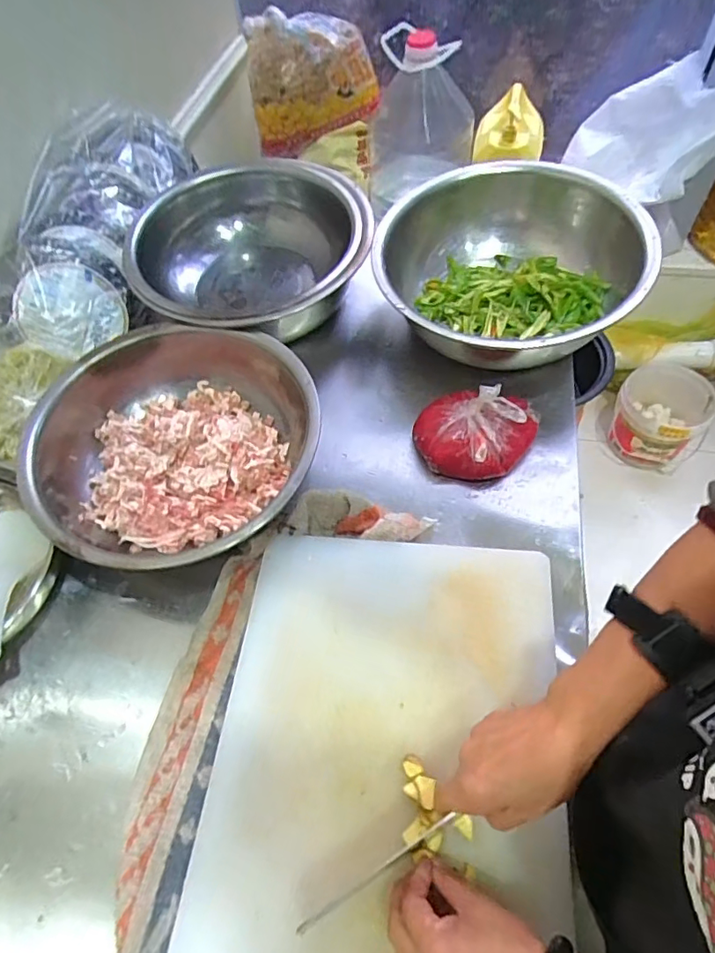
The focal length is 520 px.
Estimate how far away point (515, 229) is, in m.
0.67
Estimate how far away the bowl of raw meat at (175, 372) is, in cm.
65.2
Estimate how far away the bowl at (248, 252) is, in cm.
80.9
